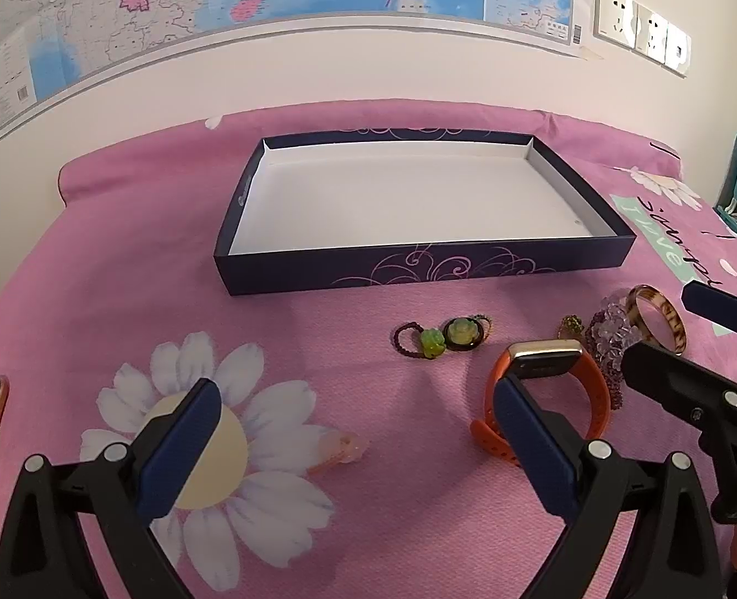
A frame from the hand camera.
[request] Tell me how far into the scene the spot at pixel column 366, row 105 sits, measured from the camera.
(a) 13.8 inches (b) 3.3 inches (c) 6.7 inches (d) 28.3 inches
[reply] a
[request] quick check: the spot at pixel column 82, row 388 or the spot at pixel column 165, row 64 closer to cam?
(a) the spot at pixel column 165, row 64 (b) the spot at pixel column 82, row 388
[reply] b
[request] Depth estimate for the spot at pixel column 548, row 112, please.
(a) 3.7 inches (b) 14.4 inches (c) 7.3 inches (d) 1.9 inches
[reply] b
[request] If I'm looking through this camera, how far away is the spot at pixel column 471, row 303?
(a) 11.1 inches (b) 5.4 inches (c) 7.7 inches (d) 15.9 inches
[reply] c
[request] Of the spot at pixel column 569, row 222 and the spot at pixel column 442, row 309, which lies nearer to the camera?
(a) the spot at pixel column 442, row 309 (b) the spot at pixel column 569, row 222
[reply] a
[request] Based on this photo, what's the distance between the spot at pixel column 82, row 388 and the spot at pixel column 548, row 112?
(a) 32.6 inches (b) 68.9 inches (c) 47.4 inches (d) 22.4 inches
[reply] d
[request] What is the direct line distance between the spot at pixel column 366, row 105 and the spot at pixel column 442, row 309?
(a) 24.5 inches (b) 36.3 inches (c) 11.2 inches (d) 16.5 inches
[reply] c
